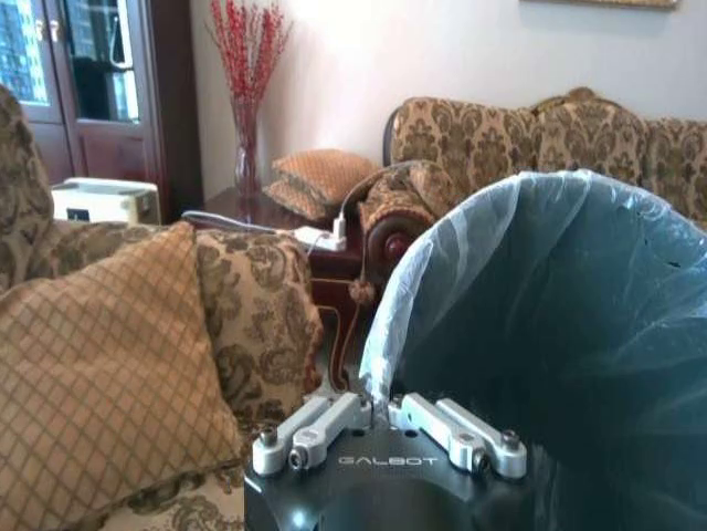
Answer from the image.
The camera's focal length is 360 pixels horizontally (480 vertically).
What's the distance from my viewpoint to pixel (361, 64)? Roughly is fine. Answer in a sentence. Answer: Pixel (361, 64) lies at roughly 200 cm from the camera.
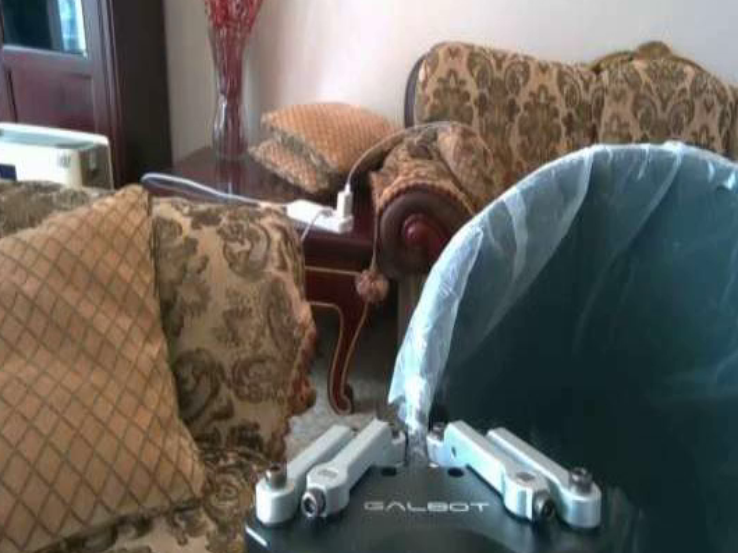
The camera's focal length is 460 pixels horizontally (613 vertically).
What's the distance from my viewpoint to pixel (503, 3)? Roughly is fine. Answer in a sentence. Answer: Pixel (503, 3) lies at roughly 193 cm from the camera.
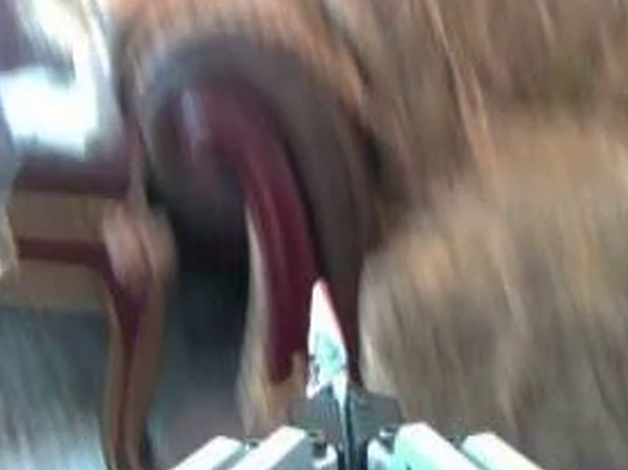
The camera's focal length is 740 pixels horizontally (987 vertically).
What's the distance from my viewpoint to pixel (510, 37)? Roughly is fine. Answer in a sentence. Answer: Pixel (510, 37) lies at roughly 138 cm from the camera.
